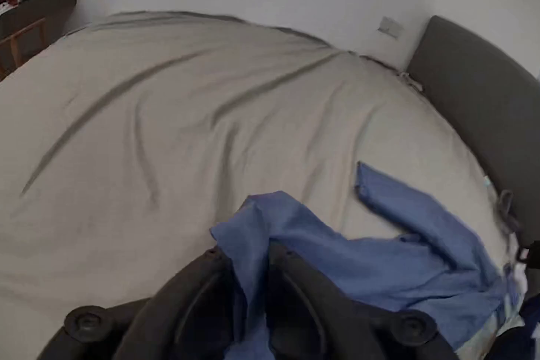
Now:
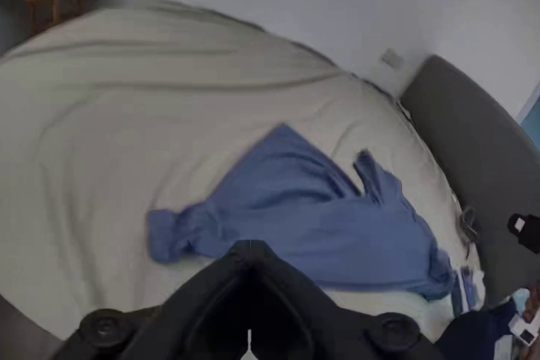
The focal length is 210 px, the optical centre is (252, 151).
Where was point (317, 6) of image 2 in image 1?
out of view
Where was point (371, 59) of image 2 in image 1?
[367, 31]
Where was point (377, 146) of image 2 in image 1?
[399, 137]
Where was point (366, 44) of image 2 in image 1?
[359, 15]
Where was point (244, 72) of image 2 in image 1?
[217, 78]
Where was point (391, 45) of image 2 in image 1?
[386, 13]
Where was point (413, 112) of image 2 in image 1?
[425, 84]
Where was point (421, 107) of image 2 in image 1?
[432, 77]
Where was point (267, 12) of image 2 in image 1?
[242, 1]
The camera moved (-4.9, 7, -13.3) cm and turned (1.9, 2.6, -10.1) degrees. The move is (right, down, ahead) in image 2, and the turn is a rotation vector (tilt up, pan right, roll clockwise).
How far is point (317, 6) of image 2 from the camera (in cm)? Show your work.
Same point in image 1: out of view, so can't triangulate
Estimated depth: about 104.5 cm
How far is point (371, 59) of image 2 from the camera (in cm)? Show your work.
Same point in image 1: (367, 31)
Lens distortion: too large to triangulate
Estimated depth: about 121.0 cm
